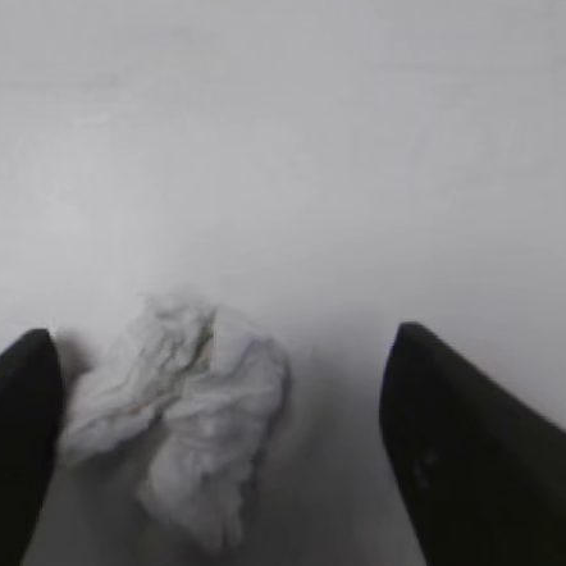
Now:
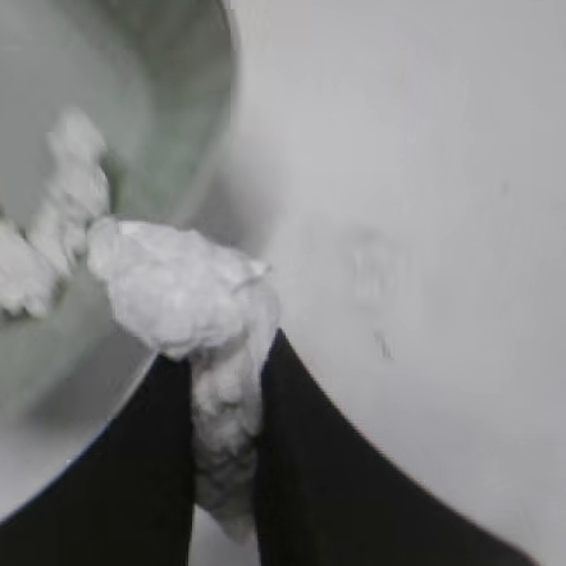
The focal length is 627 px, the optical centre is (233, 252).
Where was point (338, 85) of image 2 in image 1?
out of view
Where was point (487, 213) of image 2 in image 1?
out of view
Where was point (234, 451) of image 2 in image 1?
moved
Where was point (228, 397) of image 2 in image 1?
moved
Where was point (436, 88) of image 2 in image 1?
out of view
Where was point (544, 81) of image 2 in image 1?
out of view
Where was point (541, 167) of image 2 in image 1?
out of view
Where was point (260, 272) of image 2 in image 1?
moved
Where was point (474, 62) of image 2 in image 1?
out of view
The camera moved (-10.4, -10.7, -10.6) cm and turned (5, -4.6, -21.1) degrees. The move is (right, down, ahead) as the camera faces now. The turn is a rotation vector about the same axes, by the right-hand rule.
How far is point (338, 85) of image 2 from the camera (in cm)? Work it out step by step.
Same point in image 1: out of view, so can't triangulate
Estimated depth ≈ 25.9 cm
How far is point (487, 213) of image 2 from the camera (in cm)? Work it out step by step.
Same point in image 1: out of view, so can't triangulate
Estimated depth ≈ 25.4 cm
